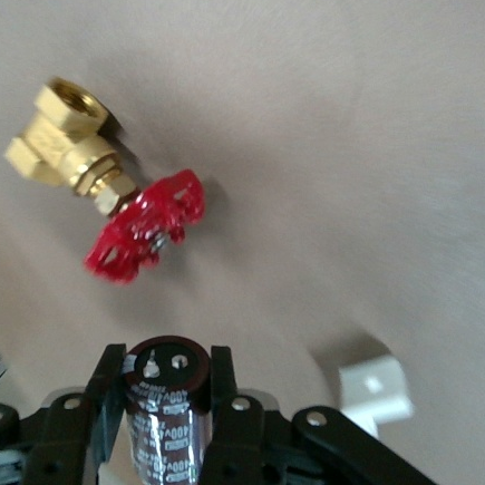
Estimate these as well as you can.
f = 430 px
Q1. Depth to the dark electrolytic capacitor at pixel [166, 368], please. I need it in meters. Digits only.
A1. 0.139

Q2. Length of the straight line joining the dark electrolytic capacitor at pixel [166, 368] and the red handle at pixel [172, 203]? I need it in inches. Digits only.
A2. 2.1

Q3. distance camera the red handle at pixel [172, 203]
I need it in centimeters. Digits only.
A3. 13.8

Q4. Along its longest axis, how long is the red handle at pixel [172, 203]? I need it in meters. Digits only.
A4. 0.046

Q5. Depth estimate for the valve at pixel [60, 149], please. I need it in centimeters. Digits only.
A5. 15.5

